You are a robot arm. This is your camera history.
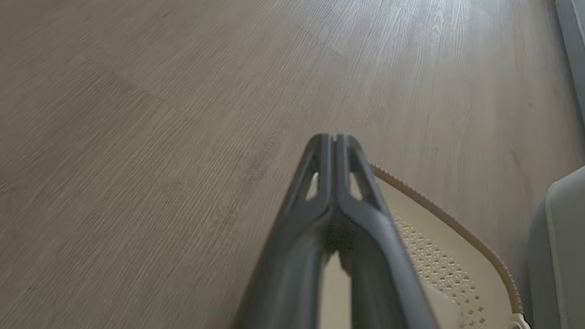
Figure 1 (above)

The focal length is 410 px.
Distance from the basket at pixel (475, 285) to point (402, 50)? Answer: 56.9 cm
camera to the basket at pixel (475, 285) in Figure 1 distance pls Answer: 52.6 cm
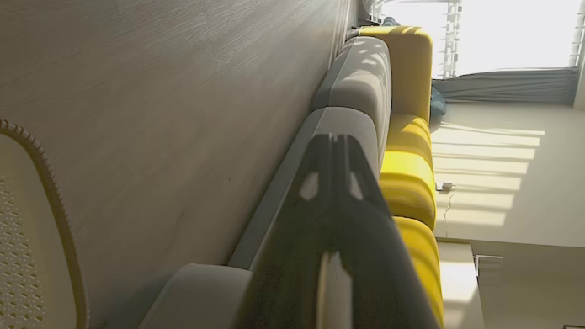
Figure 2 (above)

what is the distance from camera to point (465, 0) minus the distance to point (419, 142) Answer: 87.0 cm
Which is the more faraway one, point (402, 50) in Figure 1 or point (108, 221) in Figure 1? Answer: point (402, 50) in Figure 1
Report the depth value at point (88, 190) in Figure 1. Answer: 51.4 cm
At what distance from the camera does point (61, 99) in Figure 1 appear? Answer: 55.2 cm
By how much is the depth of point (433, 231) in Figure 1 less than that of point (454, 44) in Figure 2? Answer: 333.6 cm
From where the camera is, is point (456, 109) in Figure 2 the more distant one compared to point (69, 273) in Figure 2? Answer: yes
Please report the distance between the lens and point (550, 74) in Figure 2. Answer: 378.8 cm
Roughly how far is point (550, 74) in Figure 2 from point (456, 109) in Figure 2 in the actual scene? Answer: 105.2 cm
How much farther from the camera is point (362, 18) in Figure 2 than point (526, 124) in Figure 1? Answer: 277.8 cm
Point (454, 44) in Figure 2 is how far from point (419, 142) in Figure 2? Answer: 170.3 cm
